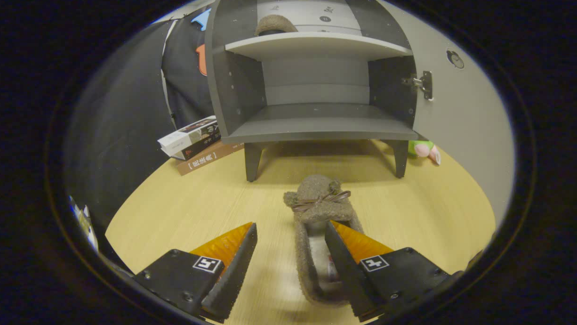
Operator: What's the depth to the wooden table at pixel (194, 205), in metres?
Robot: Close to 0.251 metres.
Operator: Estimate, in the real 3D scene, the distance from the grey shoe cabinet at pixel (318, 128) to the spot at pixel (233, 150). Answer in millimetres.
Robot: Straight line: 299 millimetres.
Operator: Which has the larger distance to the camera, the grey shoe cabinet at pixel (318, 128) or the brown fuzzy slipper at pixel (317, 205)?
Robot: That would be the grey shoe cabinet.
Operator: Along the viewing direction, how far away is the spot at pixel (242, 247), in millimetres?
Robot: 93 millimetres from the camera.
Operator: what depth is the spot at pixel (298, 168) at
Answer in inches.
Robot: About 13.0 inches.
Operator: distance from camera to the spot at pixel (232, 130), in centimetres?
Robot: 23.7 centimetres.
